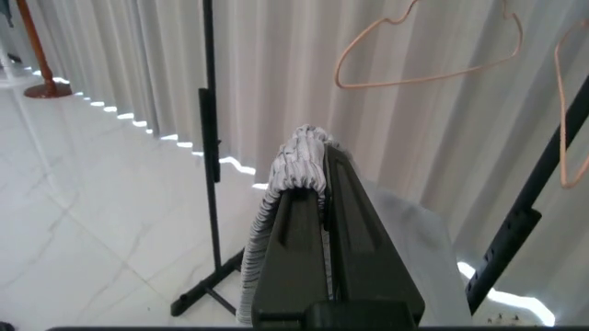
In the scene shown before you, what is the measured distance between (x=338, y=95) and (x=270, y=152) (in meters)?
0.54

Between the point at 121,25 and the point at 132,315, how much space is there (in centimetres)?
179.4

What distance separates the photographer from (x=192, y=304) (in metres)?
1.08

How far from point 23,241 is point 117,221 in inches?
14.54

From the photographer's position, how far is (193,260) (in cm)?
126.1

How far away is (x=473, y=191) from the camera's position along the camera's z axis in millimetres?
1100

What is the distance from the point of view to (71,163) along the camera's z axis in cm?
180.1

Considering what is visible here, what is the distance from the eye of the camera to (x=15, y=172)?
5.633ft

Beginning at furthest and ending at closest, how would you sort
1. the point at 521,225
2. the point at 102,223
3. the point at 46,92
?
1. the point at 46,92
2. the point at 102,223
3. the point at 521,225

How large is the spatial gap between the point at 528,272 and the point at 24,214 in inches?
87.26

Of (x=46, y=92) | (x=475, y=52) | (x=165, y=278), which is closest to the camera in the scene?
(x=475, y=52)

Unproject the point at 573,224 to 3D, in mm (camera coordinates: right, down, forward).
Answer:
(920, 189, 971)

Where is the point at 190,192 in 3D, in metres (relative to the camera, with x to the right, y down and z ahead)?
(-0.563, 0.140, 1.635)

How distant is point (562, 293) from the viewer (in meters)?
1.07

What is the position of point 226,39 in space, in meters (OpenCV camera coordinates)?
(-0.339, -0.655, 1.525)

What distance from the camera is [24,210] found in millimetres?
1458

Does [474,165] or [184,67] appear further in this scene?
[184,67]

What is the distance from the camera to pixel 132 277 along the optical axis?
116.4cm

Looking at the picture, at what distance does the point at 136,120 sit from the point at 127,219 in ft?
3.58

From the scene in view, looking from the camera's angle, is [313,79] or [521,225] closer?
[521,225]

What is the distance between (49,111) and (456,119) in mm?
2866

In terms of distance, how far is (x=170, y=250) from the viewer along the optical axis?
4.254ft

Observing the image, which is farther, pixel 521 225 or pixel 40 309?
pixel 40 309
